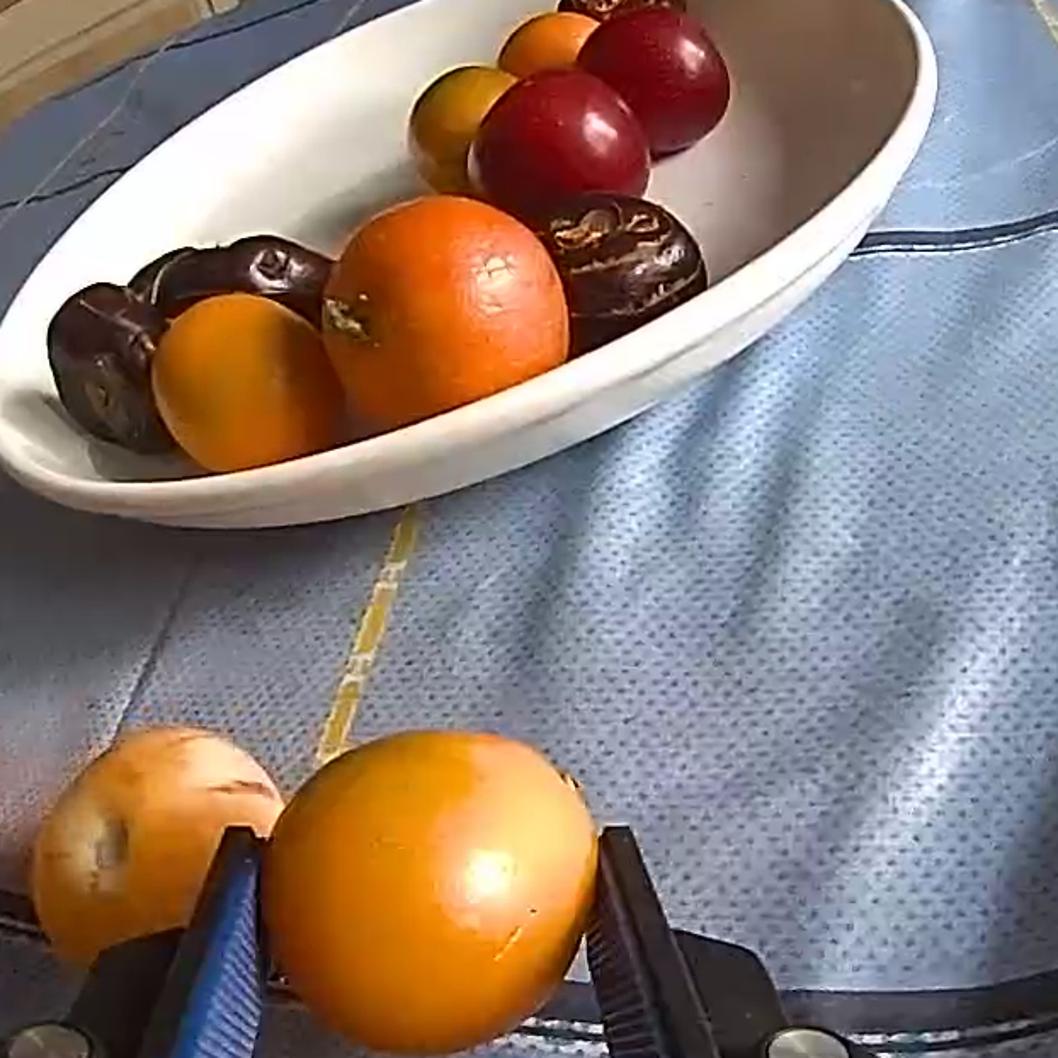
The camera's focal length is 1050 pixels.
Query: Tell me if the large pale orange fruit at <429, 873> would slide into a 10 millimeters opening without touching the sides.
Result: no
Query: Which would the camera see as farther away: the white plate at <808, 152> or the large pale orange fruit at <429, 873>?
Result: The white plate sits farther back.
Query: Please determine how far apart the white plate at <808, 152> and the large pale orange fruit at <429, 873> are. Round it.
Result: Around 20 centimeters, point to point.
